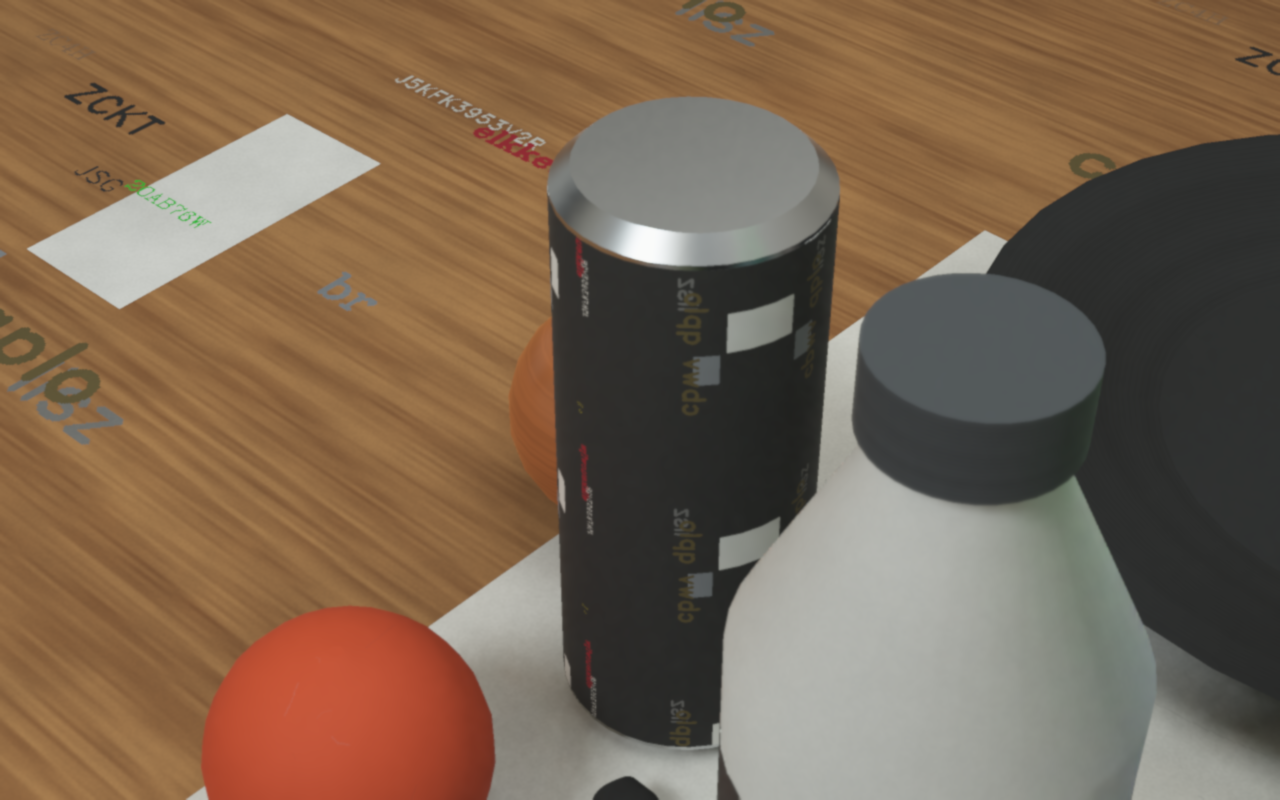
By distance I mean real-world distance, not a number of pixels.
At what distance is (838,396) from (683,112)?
16.2cm

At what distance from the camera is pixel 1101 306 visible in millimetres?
527

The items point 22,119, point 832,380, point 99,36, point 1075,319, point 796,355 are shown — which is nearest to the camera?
point 1075,319

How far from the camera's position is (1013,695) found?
25.1 cm

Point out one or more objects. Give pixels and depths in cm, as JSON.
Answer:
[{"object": "can", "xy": [681, 390], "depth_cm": 35.6}]

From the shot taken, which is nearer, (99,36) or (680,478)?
(680,478)

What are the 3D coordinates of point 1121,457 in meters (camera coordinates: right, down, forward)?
(0.118, 0.014, 0.484)

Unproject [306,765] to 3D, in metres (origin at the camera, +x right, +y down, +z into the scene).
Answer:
(-0.060, 0.066, 0.359)

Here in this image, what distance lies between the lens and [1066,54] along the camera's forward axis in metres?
0.66

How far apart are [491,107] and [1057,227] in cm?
18.9

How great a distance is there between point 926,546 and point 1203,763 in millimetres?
203

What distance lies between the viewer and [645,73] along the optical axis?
647 mm

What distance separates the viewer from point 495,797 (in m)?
0.41

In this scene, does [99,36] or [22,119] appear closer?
[22,119]

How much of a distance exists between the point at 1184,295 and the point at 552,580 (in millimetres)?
197

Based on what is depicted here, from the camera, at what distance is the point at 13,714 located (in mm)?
435

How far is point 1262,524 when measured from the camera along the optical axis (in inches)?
18.60

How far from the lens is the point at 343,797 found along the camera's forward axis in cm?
35.9
